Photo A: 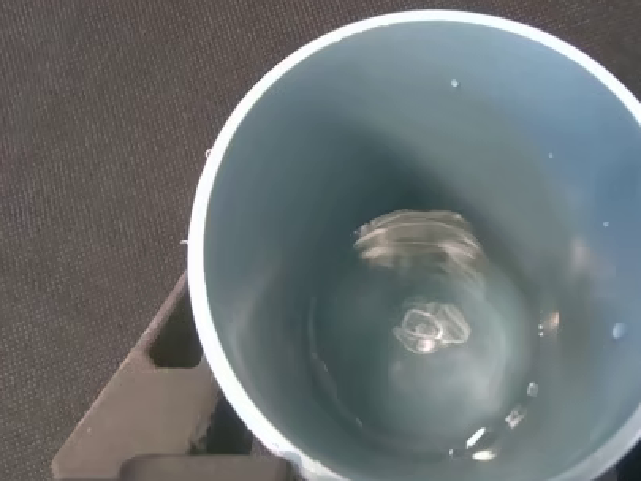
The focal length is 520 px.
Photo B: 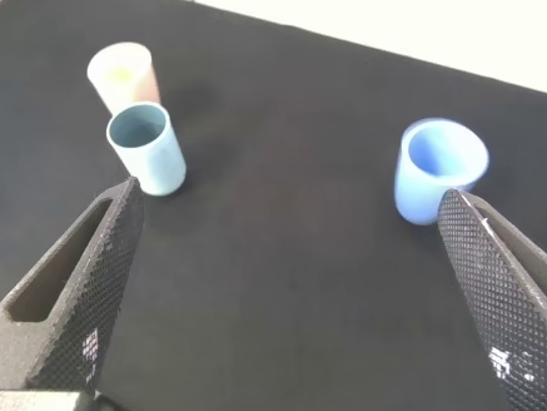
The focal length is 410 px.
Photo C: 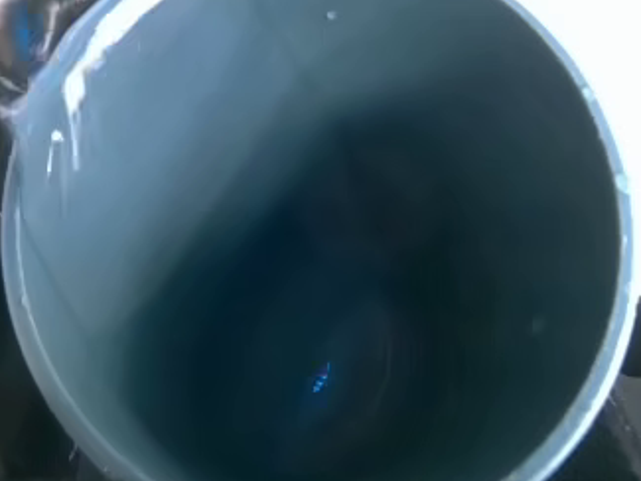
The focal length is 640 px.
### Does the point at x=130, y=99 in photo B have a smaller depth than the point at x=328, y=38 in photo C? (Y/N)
N

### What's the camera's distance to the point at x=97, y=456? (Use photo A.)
3.3 inches

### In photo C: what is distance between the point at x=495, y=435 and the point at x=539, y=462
0.7 inches

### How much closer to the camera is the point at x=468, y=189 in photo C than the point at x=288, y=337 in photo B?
12.2 inches

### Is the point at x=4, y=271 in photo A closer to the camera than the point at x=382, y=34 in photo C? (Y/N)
N

